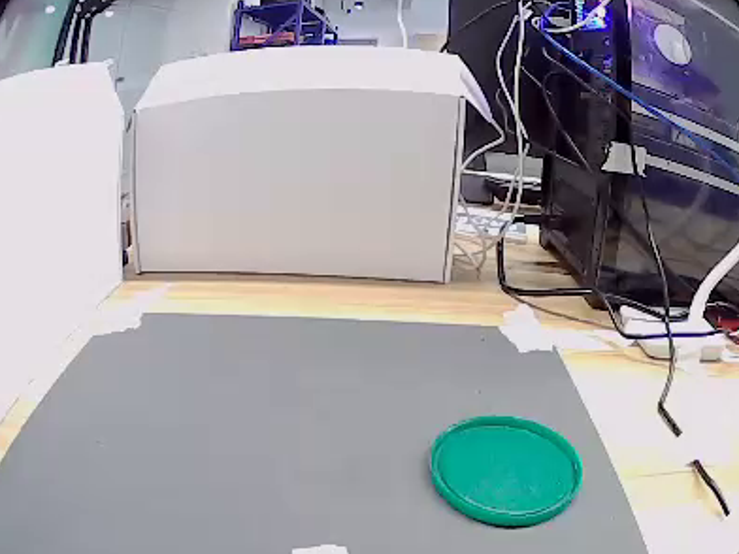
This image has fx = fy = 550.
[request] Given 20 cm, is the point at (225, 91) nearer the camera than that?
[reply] No.
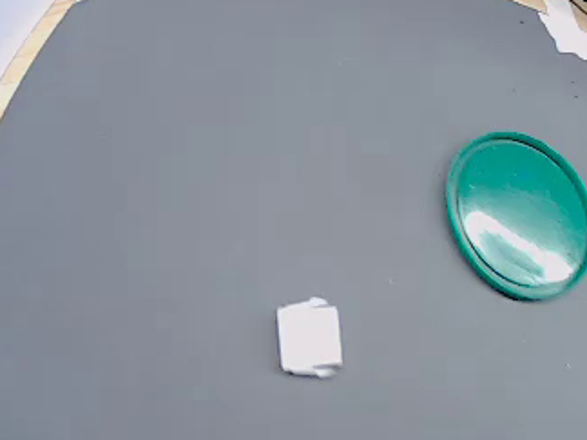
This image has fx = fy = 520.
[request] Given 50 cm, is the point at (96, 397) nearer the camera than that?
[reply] Yes.
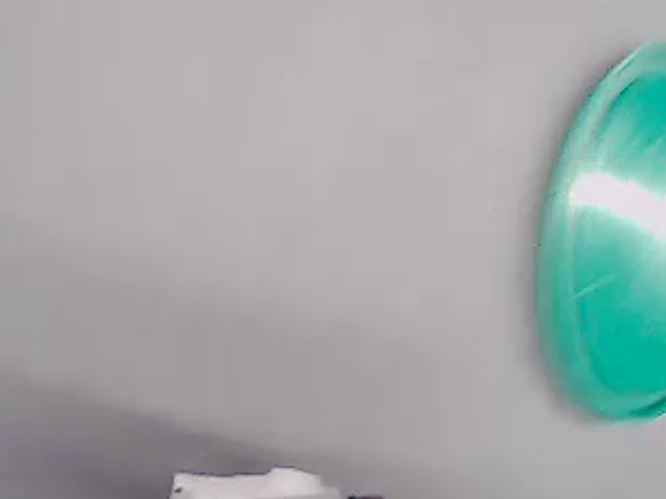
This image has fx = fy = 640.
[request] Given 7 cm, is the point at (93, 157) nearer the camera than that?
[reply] No.
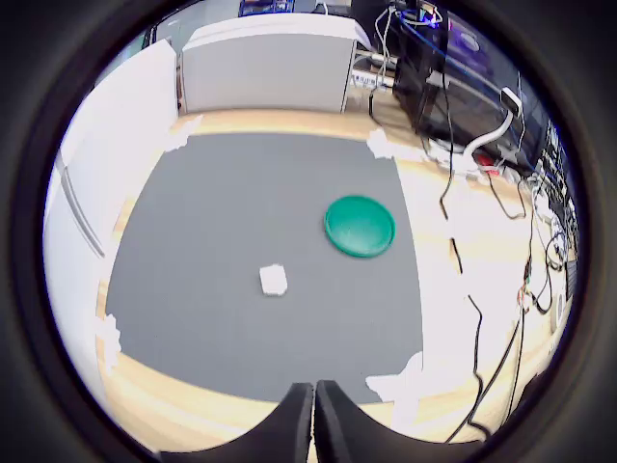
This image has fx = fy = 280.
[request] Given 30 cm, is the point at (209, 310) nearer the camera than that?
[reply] Yes.
